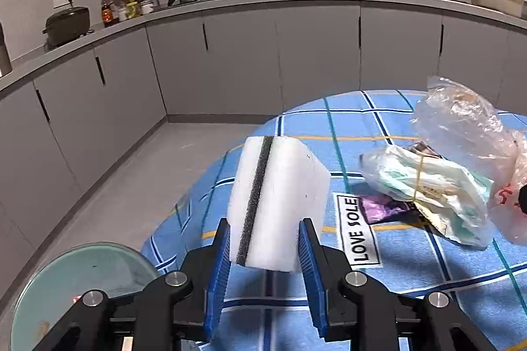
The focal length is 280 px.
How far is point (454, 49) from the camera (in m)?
1.098
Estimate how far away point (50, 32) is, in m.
1.114
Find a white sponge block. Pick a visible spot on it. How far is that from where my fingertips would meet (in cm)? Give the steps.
Where the fingertips would meet: pixel (263, 231), depth ≈ 13.1 cm
White sponge block: pixel (282, 184), depth ≈ 11.3 cm
Ahead = object depth - fingertip depth = 11.3 - 13.1 = -1.8 cm
Right of the fingertips ≈ 0.8 cm
Down from the fingertips ≈ -2.4 cm
Distance = √(ahead² + right² + down²) = √((-1.8)² + 0.8² + (-2.4)²) = 3.1 cm
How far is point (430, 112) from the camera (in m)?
0.143
